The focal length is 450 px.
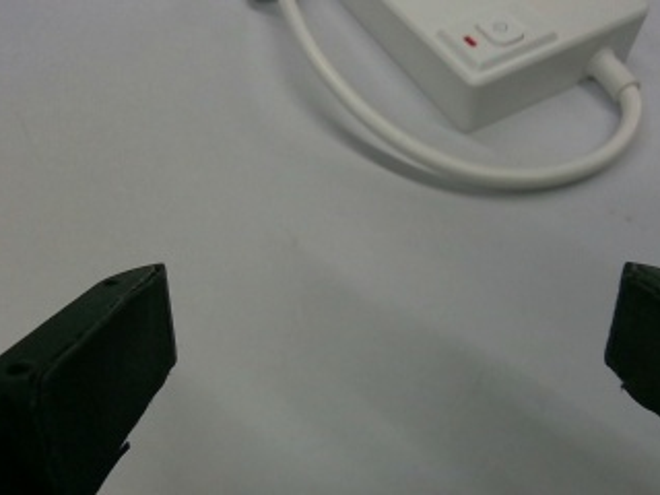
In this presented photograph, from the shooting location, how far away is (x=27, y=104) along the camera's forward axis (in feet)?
0.743

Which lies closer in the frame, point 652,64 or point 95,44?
point 652,64

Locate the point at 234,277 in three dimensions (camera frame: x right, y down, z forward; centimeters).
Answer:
(-3.4, 1.1, 16.2)

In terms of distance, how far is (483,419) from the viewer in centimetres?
12.7

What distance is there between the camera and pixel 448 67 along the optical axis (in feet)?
0.562

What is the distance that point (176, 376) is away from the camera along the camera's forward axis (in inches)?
5.72

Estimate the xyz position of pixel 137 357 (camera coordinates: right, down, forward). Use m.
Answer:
(-0.033, 0.019, 0.079)

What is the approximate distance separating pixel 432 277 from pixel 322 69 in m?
0.092

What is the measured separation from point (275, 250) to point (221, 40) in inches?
5.31

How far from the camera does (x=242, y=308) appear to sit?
15.5 centimetres

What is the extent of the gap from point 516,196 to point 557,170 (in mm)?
17

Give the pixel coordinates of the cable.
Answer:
[489,172]

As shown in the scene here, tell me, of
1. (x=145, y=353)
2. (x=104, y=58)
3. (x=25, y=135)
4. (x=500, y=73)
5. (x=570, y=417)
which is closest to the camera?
(x=145, y=353)

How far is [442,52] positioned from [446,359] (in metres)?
0.117

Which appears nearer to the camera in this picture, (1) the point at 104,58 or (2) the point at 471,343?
(2) the point at 471,343

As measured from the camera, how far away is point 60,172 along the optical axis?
0.653 feet

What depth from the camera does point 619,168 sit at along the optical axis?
166 mm

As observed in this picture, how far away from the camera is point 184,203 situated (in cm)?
18.2
